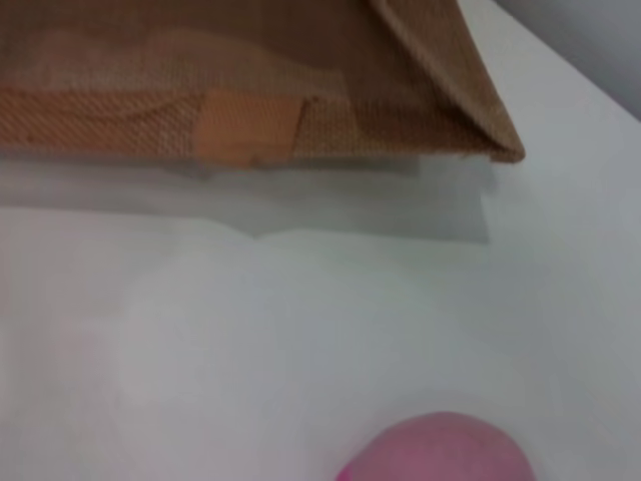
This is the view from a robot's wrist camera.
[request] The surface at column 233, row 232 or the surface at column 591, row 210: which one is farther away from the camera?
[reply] the surface at column 591, row 210
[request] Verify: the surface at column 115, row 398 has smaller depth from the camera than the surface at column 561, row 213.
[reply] yes
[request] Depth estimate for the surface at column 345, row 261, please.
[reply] ~10.6 in
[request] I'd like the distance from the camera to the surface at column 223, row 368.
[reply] ~9.4 in
